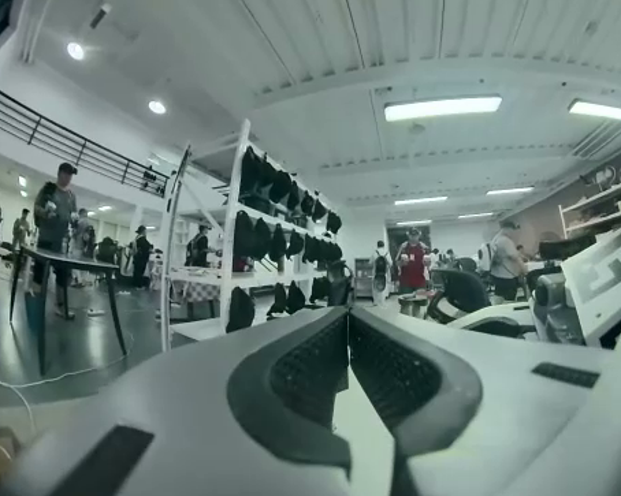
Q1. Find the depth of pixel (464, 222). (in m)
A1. It's about 4.67 metres away.

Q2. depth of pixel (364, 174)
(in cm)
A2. Roughly 357 centimetres from the viewpoint.

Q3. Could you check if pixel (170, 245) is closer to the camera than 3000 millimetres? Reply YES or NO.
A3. YES

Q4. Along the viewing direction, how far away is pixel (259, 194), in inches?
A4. The camera is 62 inches from pixel (259, 194).

